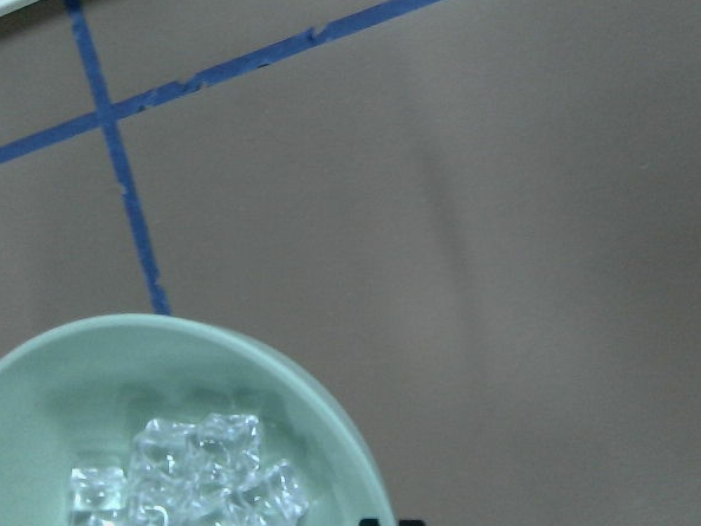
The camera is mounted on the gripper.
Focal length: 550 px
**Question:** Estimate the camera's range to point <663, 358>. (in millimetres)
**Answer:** 291

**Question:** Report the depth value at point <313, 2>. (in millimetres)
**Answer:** 304

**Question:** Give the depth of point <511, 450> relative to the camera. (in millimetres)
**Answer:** 303

